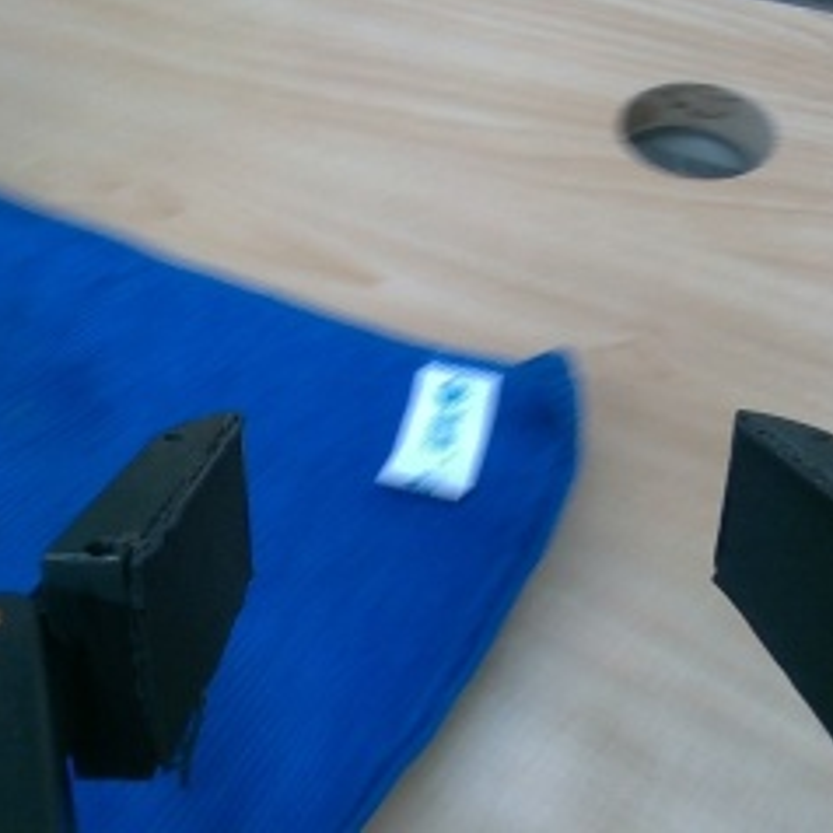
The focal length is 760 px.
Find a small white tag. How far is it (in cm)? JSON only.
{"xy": [432, 467], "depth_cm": 18.0}
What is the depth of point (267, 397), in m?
0.196
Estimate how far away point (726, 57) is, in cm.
26.7
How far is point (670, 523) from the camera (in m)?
0.173
